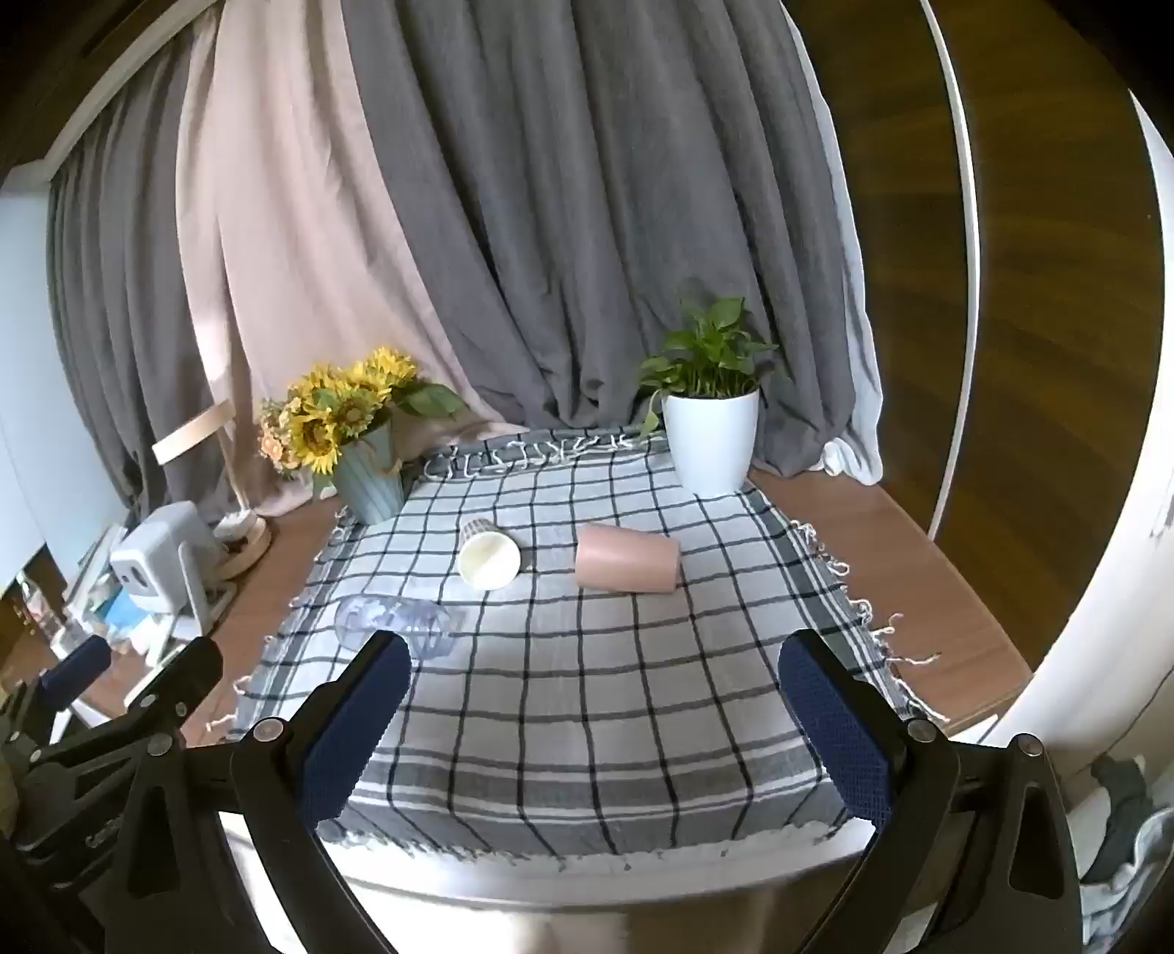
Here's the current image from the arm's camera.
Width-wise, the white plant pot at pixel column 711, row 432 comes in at 0.121 metres.
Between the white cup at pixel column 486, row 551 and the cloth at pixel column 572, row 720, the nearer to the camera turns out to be the cloth.
